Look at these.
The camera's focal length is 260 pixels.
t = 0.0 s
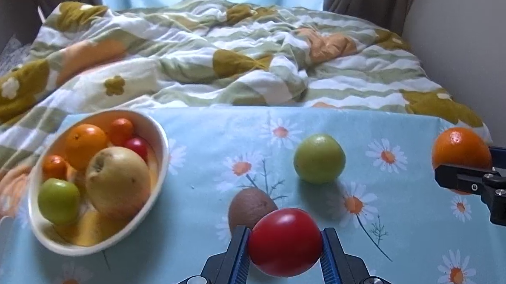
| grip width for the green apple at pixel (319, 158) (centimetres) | 6 |
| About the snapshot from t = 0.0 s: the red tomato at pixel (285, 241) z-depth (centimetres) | 11 |
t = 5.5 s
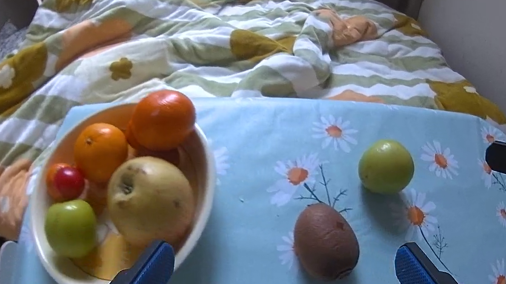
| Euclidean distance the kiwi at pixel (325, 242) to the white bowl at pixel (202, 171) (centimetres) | 12 |
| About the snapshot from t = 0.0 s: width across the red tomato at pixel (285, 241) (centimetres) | 3 |
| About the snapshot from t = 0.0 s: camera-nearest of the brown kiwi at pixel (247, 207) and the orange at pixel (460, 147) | orange |
